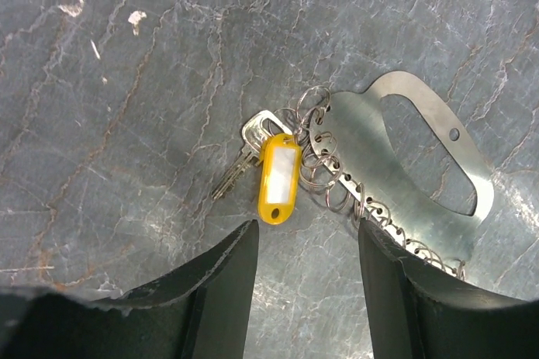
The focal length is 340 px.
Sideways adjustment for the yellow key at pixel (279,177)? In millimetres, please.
15 mm to the left
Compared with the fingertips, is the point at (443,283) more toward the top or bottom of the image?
bottom
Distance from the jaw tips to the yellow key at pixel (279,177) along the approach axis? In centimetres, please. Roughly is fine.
approximately 3 cm
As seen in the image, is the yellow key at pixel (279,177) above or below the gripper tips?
above
